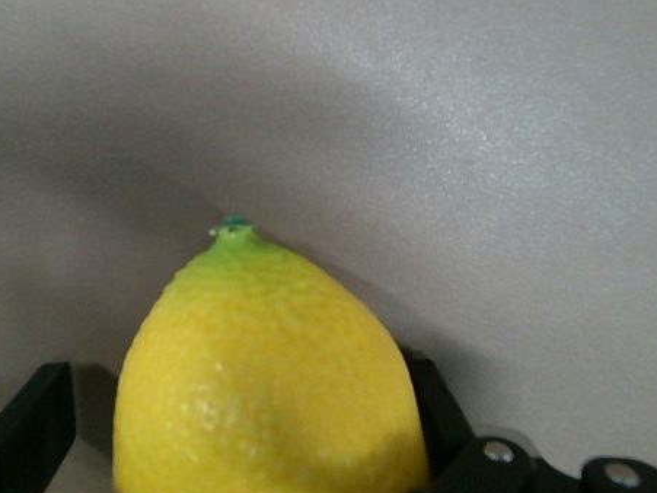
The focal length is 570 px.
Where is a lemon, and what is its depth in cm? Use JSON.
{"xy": [265, 398], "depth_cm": 10.2}
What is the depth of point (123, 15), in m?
0.138
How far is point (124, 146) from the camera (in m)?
0.142
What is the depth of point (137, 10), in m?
0.138
